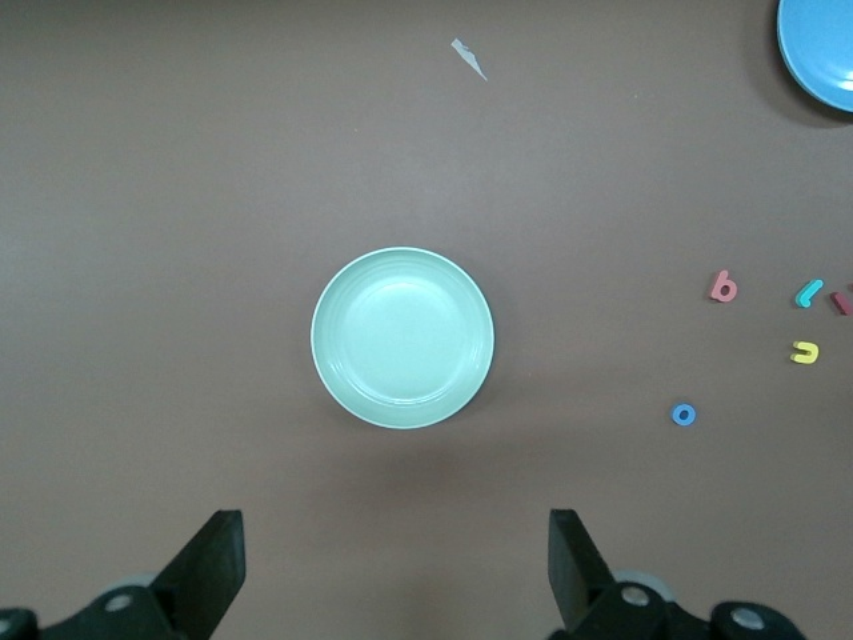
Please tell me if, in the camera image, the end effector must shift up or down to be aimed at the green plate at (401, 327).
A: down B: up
B
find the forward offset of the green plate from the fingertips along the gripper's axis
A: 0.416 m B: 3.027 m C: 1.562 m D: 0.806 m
A
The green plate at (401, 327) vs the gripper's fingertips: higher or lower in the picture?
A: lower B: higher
B
